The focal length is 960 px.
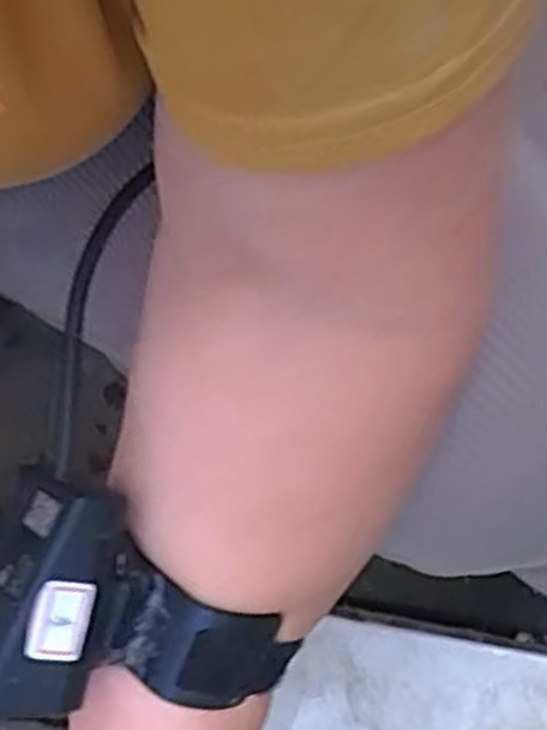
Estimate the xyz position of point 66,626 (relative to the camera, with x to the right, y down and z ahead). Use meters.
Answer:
(-0.059, 0.076, 0.272)

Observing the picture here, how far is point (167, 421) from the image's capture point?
0.29 metres

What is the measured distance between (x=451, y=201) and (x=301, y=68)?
58 mm

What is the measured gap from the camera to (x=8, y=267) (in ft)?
1.38

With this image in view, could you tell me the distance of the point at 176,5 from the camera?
0.23 metres

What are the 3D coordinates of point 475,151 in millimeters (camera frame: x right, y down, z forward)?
(51, -52, 248)

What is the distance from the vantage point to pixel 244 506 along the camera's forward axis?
0.27 meters

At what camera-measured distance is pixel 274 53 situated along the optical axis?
21.3cm

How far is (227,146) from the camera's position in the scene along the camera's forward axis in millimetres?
245

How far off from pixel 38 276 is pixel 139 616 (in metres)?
0.17

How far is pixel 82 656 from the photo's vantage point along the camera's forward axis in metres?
0.28

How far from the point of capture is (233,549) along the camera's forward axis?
0.910 feet

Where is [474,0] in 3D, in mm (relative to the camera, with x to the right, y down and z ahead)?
(42, -74, 211)

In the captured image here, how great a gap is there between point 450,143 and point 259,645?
159 millimetres

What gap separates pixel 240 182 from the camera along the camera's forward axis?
26.3cm
